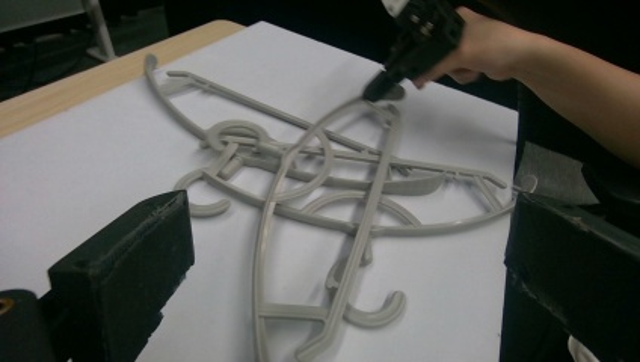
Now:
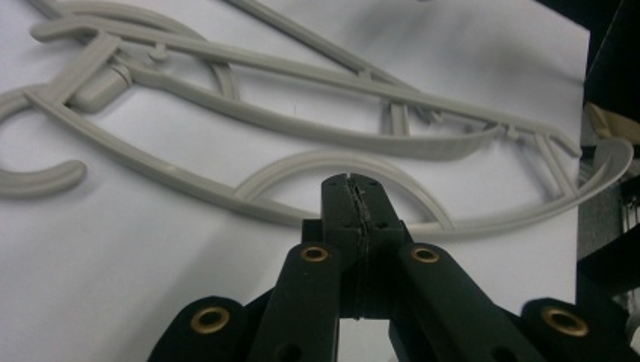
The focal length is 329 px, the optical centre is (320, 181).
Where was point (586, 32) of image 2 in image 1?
[516, 112]
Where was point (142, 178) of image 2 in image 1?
[254, 208]
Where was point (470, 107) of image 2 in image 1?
[429, 164]
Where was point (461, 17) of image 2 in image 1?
[426, 113]
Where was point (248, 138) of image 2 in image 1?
[303, 187]
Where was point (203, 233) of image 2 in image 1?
[285, 231]
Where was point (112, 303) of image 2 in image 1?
[247, 260]
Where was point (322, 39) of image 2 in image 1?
[339, 135]
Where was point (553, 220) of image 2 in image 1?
[490, 225]
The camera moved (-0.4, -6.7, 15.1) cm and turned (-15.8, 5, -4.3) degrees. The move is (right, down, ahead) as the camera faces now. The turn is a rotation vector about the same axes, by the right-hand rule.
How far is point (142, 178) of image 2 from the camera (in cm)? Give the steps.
Same point in image 1: (254, 208)
Lens distortion: small
Without the rotation = (254, 208) rotated by (15.8, -5, 4.3) degrees = (223, 110)
Disparity in x = 223 - 142 = 81 px
Pixels from centre = 223 - 320 = -97 px
Depth = (focal length * move right - pixels from centre * move ahead) / disparity = (329 * (-0.4) - (-97) * 15.1) / 81 = (-131.6 - (-1464.7)) / 81 = 1333.1 / 81 = 16.5 cm
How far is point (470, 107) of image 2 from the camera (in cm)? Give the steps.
Same point in image 1: (429, 164)
Lens distortion: small
Without the rotation = (429, 164) rotated by (15.8, -5, 4.3) degrees = (407, 79)
Disparity in x = 407 - 470 = -63 px
Pixels from centre = 407 - 320 = 87 px
Depth = (focal length * move right - pixels from centre * move ahead) / disparity = (329 * (-0.4) - 87 * 15.1) / (-63) = (-131.6 - 1313.7) / (-63) = -1445.3 / (-63) = 22.9 cm
